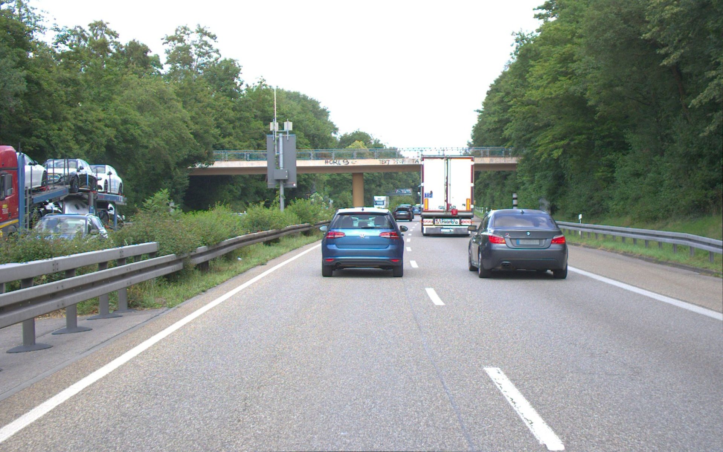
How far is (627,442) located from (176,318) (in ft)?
34.5

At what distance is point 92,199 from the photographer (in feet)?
182

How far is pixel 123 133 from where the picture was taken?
243 feet

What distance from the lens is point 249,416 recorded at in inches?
377

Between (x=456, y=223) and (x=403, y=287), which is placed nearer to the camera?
(x=403, y=287)

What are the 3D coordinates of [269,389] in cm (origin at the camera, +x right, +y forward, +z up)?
(-77, 1104, -143)

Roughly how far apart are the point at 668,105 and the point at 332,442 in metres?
51.1

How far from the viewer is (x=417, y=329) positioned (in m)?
16.6

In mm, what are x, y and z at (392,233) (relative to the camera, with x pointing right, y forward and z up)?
(665, 25925, -239)

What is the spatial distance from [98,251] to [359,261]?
698 centimetres

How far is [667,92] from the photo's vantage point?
5740cm

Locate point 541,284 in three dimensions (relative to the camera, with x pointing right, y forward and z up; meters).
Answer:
(3.66, 25.83, -1.25)

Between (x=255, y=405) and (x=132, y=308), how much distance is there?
31.2 feet

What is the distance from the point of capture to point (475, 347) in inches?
567

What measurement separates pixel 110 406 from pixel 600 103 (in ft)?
183

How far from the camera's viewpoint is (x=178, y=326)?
16.8 meters

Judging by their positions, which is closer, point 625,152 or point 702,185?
point 702,185

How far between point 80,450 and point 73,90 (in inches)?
2479

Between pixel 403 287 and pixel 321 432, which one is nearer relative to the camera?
pixel 321 432

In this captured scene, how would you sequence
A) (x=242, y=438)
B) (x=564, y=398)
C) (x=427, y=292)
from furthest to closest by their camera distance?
(x=427, y=292), (x=564, y=398), (x=242, y=438)

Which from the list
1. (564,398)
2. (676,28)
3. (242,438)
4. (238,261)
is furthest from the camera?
(676,28)

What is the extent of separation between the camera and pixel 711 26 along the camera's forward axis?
4530 cm

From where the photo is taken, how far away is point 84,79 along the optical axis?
73330 mm
